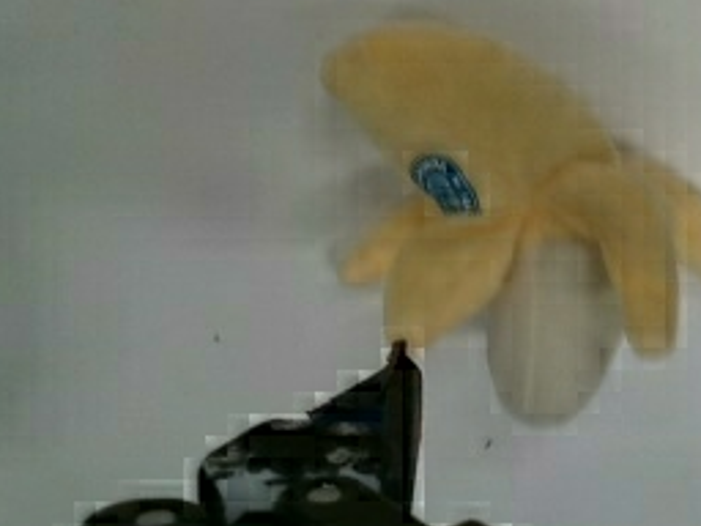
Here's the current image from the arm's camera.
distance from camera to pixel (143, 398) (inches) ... 9.6
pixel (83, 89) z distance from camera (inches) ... 9.6
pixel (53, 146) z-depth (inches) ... 9.7
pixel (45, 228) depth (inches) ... 9.7
